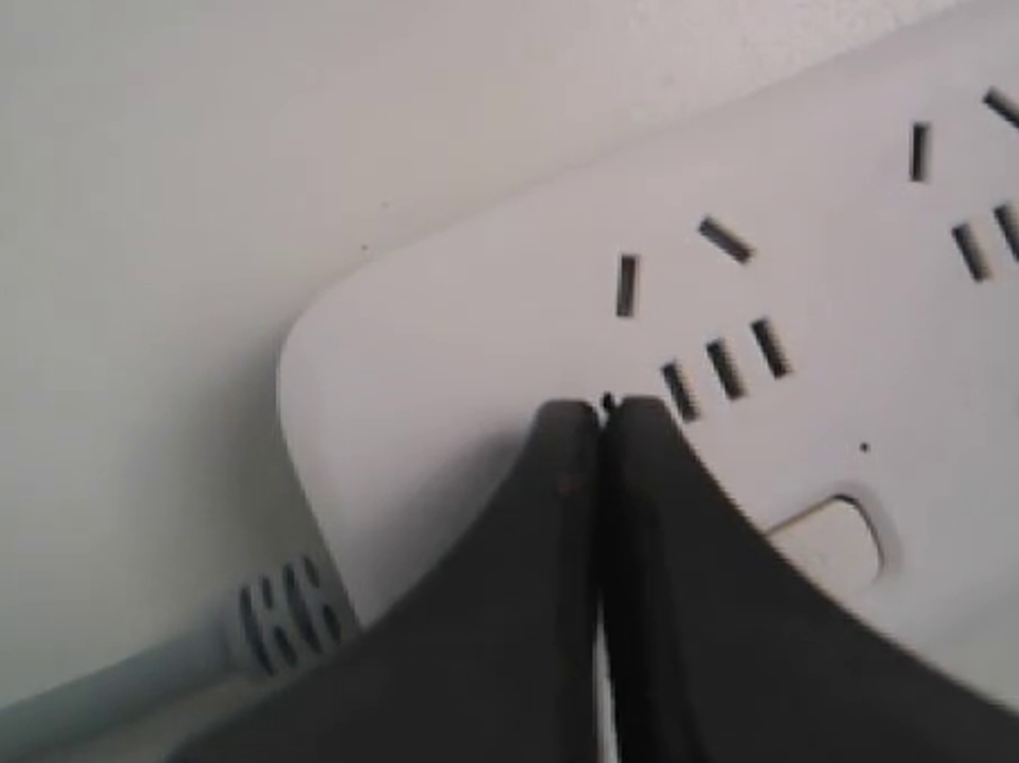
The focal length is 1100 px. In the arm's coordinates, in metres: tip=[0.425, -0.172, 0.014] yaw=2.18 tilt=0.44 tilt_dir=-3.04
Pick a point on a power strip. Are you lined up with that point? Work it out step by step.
Power strip: at (955, 292)
Spot straight below the gripper: (541, 463)
Gap right in the image ≈ 0.048 m
Gap up in the image ≈ 0.025 m
Image right, in the arm's axes = (cos(yaw), sin(yaw)) = (cos(2.18), sin(2.18)) = (-0.572, 0.820)
Image up, in the arm's axes = (-sin(yaw), cos(yaw)) = (-0.820, -0.572)
Move = gap right × image right + gap up × image up = 0.048 × (-0.572, 0.820) + 0.025 × (-0.820, -0.572) = (-0.048, 0.025) m
New position = tip + move = (0.425, -0.172) + (-0.048, 0.025) = (0.377, -0.147) m
Length of the move = √((-0.048)² + 0.025²) = 0.054 m
Lined up (within 0.02 m)? 0.054 ≥ 0.02, so no
